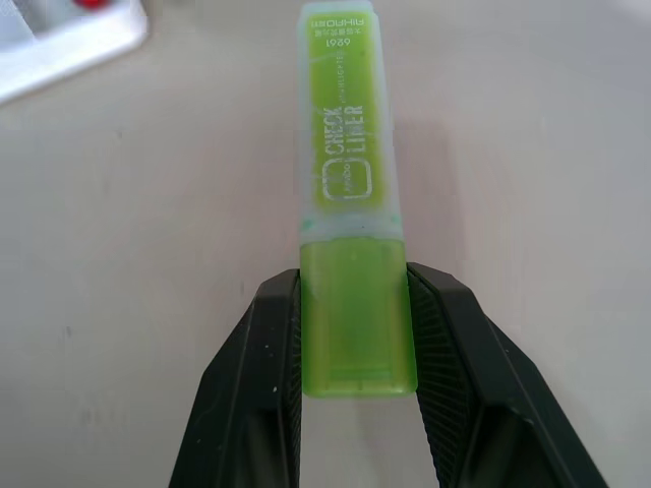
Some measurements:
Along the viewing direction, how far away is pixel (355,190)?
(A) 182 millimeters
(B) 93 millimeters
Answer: (B)
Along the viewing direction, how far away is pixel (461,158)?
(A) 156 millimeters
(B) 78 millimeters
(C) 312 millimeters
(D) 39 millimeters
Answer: (A)
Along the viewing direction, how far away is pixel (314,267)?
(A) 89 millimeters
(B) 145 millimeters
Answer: (A)
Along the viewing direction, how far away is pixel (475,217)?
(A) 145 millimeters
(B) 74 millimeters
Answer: (A)
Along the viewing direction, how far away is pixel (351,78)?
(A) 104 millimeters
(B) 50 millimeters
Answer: (A)
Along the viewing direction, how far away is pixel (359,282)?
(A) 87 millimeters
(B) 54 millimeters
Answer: (A)
